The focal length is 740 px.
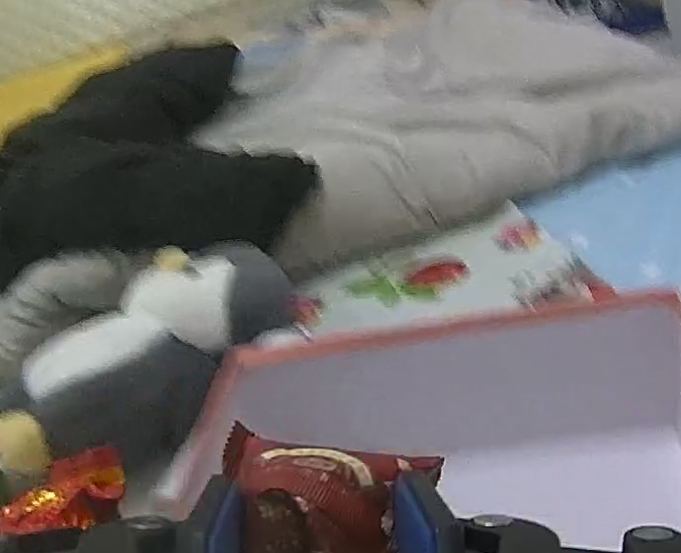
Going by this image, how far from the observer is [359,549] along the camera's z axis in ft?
0.434

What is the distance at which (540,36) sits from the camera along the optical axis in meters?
1.161

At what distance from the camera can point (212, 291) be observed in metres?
0.637

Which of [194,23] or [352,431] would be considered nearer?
[352,431]

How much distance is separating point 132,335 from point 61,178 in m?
0.273

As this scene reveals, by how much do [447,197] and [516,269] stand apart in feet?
0.449

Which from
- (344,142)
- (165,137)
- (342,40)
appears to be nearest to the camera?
(344,142)

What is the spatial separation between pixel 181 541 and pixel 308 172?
0.696 m

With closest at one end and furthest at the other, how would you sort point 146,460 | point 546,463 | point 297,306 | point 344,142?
point 546,463 < point 146,460 < point 297,306 < point 344,142

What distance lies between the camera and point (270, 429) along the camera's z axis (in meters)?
0.528

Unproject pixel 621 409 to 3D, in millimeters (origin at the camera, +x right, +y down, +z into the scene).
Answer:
(197, 91, 483)

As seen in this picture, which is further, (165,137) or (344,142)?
(165,137)

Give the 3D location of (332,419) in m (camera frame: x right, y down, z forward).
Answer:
(-0.005, 0.102, 0.518)

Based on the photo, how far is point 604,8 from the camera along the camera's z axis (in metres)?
1.798

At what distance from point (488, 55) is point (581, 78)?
19.6 centimetres

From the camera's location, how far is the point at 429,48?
3.971ft

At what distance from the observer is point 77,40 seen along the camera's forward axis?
1870 mm

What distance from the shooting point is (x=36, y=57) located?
6.090 feet

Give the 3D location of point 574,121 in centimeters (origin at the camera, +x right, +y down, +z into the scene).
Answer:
(28.9, -19.3, 86.3)

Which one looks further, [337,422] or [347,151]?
[347,151]

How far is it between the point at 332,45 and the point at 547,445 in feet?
2.987

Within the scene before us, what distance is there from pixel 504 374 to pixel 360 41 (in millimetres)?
899

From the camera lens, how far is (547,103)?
924 mm
